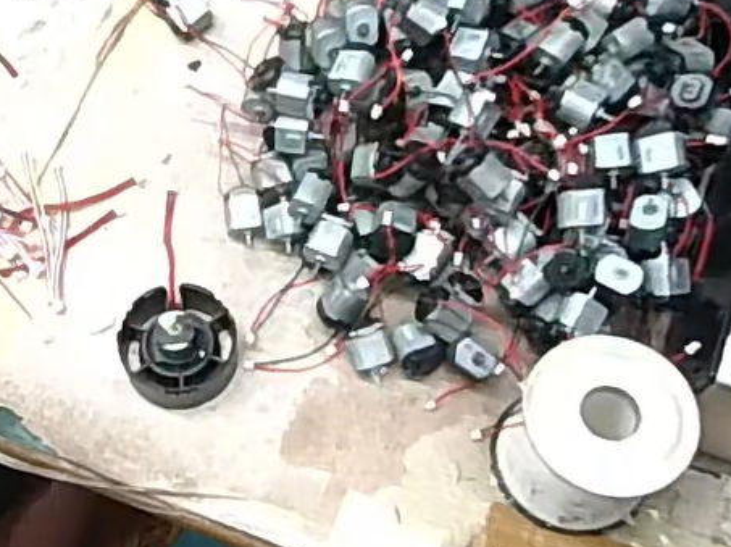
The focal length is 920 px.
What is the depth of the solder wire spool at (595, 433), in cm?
37.5
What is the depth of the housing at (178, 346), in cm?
42.4
